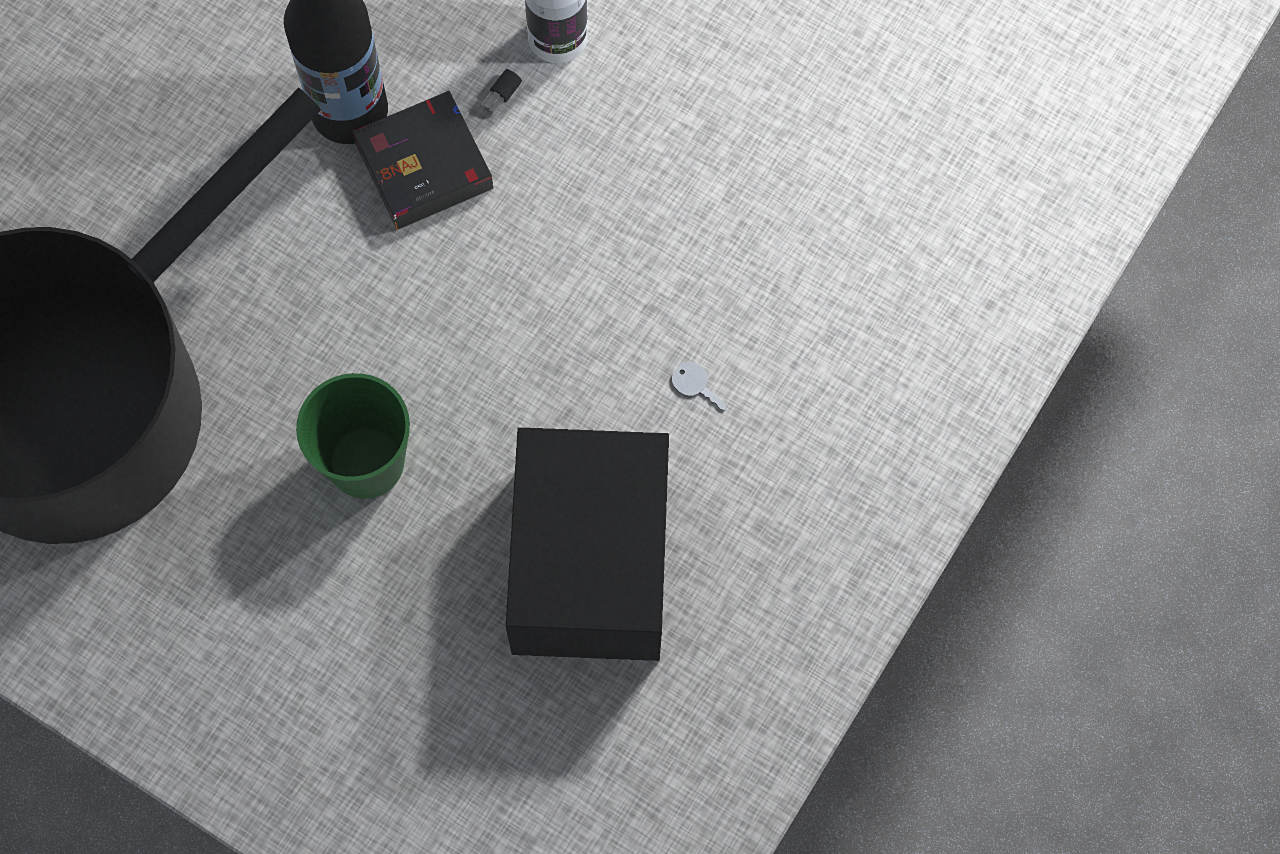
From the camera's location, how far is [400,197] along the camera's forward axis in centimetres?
160.1

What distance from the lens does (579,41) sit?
164.9cm

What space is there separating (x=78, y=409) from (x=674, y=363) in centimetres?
43.7

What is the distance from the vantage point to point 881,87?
65.46 inches

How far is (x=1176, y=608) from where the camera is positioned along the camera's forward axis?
91.05 inches

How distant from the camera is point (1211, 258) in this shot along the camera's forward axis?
8.013 feet

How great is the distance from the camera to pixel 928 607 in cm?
231.1

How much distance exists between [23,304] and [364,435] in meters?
0.275

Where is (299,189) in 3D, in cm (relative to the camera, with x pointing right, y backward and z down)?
(-25.8, -163.1, -18.0)

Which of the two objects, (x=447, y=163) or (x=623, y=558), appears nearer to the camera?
(x=623, y=558)

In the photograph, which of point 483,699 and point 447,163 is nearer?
point 483,699

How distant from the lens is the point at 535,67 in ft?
5.464

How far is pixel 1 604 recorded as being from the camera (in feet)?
5.010

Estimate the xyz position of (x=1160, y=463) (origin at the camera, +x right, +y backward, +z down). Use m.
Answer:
(0.572, -2.364, 0.040)

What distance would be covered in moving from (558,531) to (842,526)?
223mm

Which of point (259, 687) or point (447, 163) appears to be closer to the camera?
point (259, 687)

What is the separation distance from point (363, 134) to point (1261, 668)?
1201 millimetres
